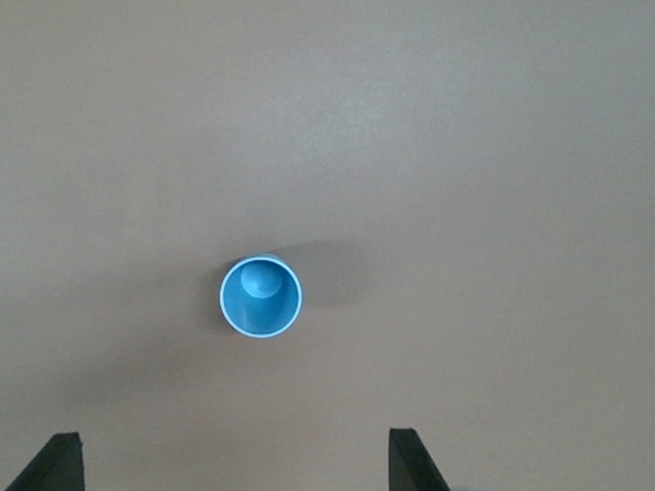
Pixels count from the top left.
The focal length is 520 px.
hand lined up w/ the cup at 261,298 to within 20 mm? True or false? false
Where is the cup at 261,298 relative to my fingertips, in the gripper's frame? 4 mm to the right, then 44 mm down, then 423 mm forward
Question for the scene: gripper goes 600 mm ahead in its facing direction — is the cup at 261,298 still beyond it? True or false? false
